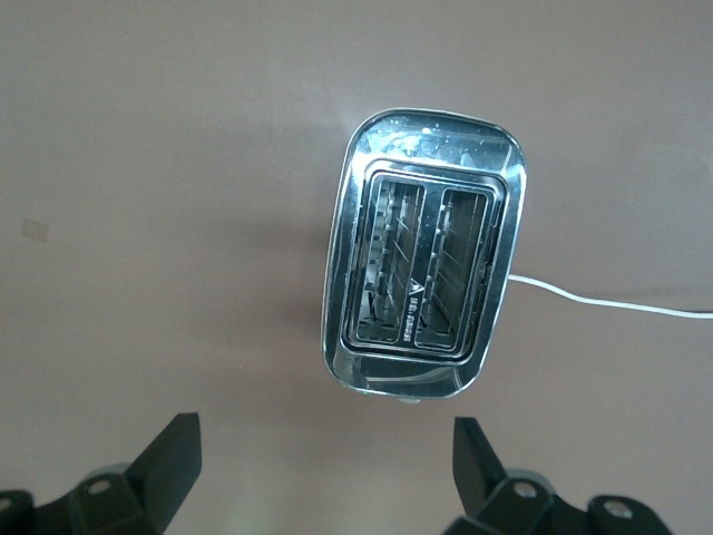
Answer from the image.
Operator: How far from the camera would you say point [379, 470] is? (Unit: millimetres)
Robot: I'd say 623 mm.
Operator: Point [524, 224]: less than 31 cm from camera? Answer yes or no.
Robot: No.
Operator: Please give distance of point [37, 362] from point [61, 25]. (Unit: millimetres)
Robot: Around 418 mm.
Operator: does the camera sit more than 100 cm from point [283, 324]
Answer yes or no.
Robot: No.
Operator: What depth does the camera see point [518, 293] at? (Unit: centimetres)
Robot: I'd say 56.7 cm.
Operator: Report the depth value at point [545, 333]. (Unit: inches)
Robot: Looks like 22.9 in.
